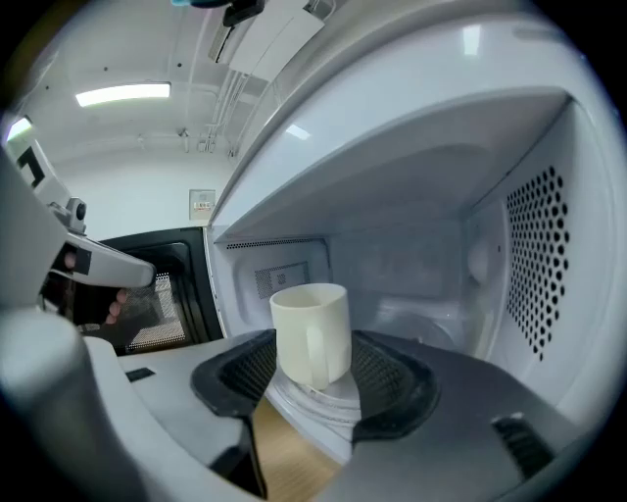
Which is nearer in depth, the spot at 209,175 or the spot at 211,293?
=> The spot at 211,293
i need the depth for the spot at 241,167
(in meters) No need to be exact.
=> Around 0.08 m
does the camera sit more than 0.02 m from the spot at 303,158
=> Yes
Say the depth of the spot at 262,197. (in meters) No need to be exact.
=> Around 0.07 m
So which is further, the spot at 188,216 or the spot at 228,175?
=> The spot at 228,175
